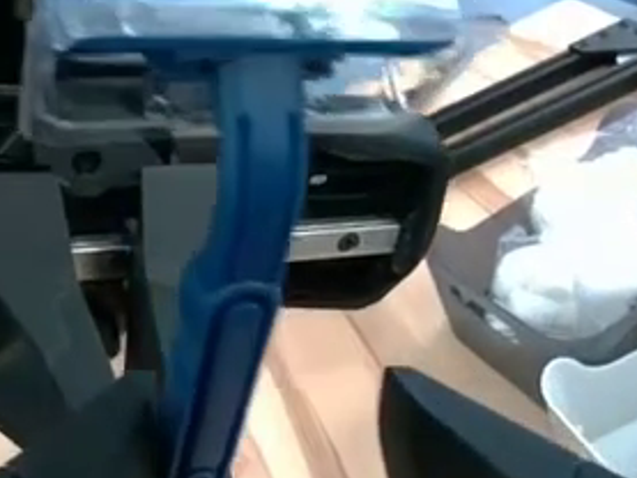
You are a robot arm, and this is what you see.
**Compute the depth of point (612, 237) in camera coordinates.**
I'd say 0.456 meters.

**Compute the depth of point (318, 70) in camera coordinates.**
I'd say 0.074 meters.

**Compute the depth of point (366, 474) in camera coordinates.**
I'd say 0.463 meters.

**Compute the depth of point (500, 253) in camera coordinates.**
I'd say 0.486 meters.

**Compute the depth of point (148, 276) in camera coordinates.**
I'd say 0.147 meters.

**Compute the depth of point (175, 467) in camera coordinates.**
I'd say 0.096 meters.

